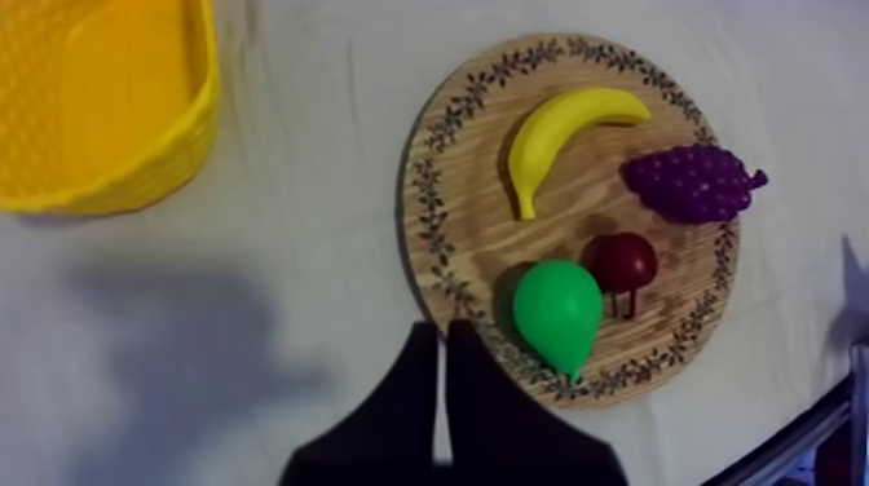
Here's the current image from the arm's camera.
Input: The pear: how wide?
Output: 66 millimetres
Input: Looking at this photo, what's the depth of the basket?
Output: 341 millimetres
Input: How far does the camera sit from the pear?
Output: 343 millimetres
